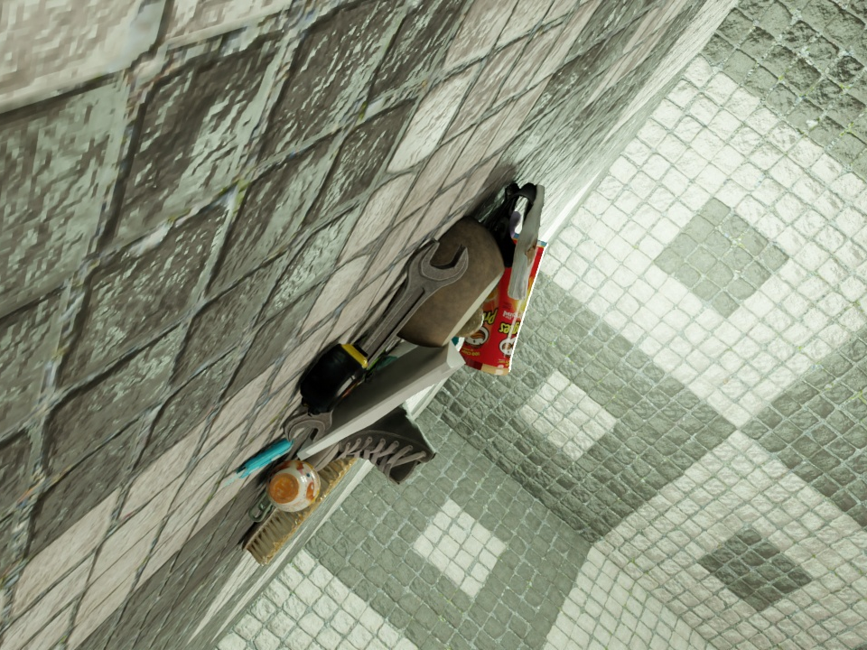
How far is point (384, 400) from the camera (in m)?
0.984
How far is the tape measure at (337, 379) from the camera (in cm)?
78.7
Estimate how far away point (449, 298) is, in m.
0.913
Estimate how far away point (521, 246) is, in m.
1.014
